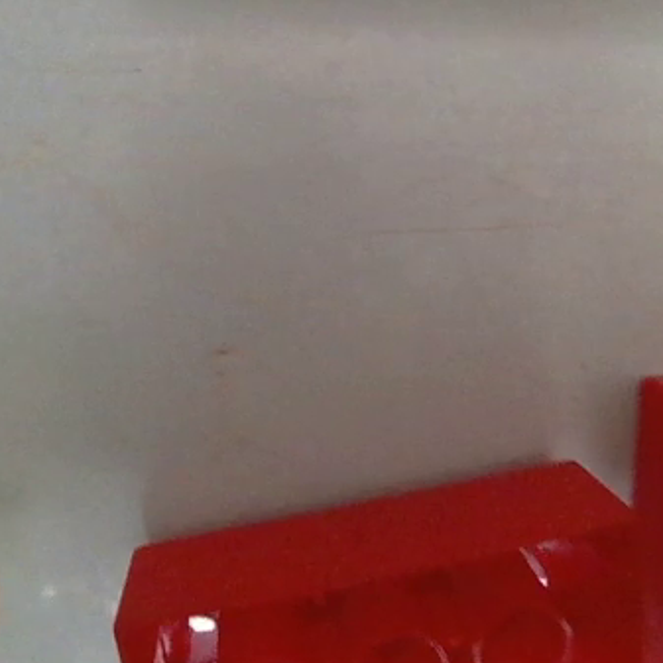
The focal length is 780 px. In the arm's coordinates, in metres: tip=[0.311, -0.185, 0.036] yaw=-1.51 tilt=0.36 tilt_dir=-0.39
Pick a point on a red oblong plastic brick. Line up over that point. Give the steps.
Red oblong plastic brick: at (390, 604)
Where the gripper would land: (344, 566)
Offset right in the image ≈ 0.005 m
Offset up in the image ≈ -0.004 m
Image right, in the arm's axes = (cos(yaw), sin(yaw)) = (cos(-1.51), sin(-1.51)) = (0.061, -0.998)
Image up, in the arm's axes = (-sin(yaw), cos(yaw)) = (0.998, 0.061)
Move = offset right × image right + offset up × image up = 0.005 × (0.061, -0.998) + (-0.004) × (0.998, 0.061) = (-0.004, -0.005) m
Target = tip + move = (0.311, -0.185) + (-0.004, -0.005) = (0.307, -0.190) m
Length of the move = √((-0.004)² + (-0.005)²) = 0.006 m
Already lined up (within 0.02 m)? 0.006 < 0.02, so yes
